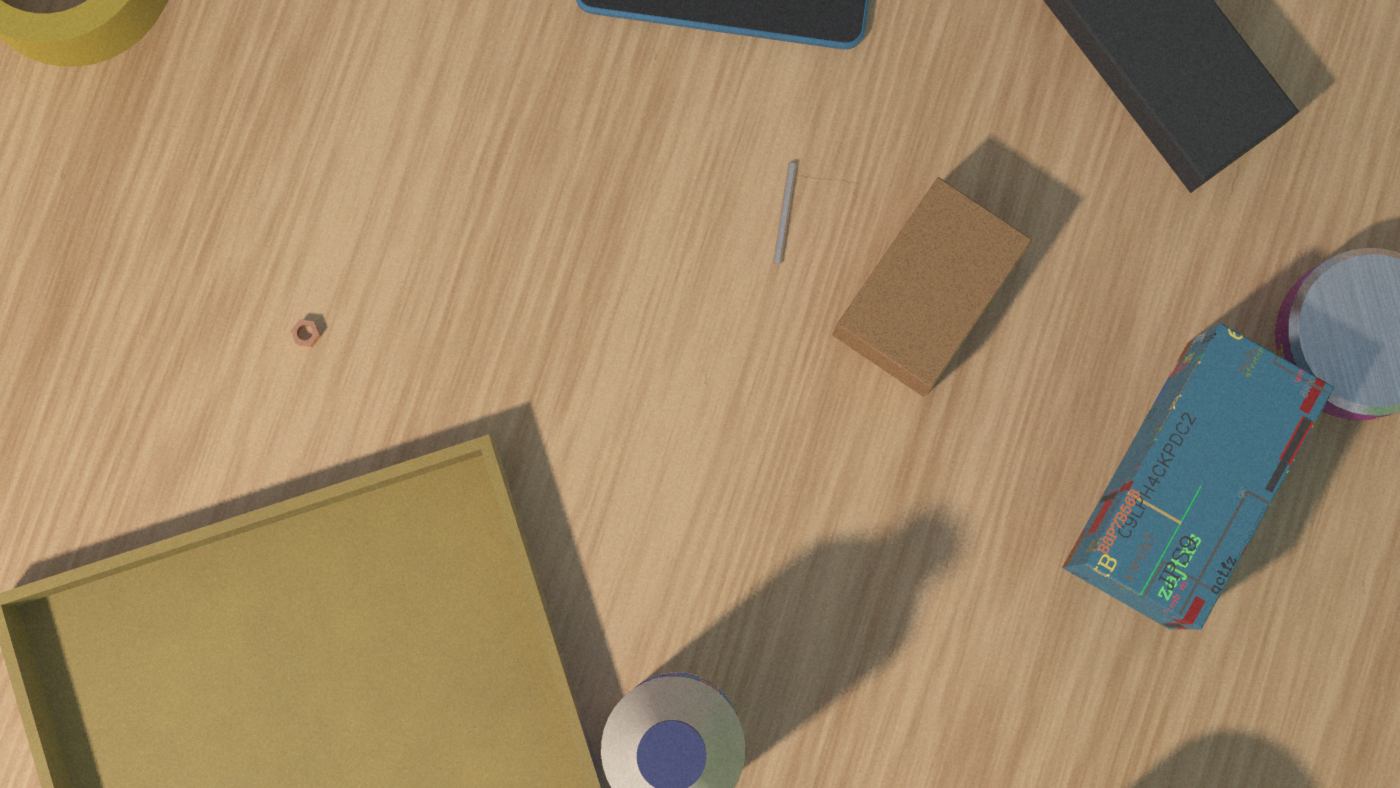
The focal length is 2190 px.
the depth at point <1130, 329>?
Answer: Estimated at 1.129m.
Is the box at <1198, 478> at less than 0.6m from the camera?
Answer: No.
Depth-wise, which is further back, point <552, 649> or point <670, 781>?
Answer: My answer is point <552, 649>.
